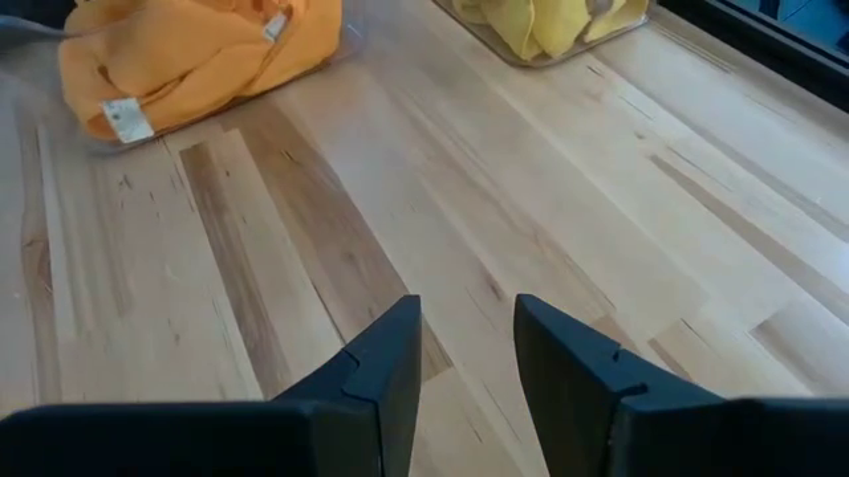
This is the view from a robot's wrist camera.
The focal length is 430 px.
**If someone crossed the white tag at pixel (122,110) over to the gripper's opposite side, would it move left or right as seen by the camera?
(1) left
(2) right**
(2)

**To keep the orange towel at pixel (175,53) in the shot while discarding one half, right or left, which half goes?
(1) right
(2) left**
(1)

